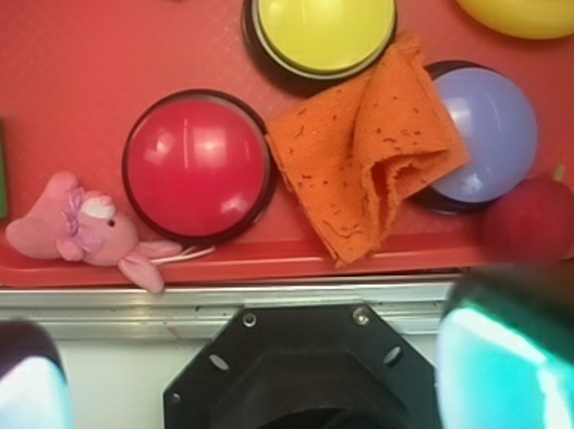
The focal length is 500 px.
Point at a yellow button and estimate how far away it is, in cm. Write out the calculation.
Location: (328, 6)
Opposite edges: (245, 10), (396, 10)
Span in the image = 396 - 245 = 151 px
Actual span: about 8.1 cm
Depth = focal length * actual span / span in the image = 500 * 8.1 / 151 = 26.8 cm
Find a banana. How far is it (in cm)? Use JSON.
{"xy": [522, 5], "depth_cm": 27.6}
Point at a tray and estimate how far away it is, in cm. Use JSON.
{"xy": [72, 58], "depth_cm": 29.3}
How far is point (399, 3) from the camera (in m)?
0.294
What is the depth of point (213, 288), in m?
0.287
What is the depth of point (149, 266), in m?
0.275
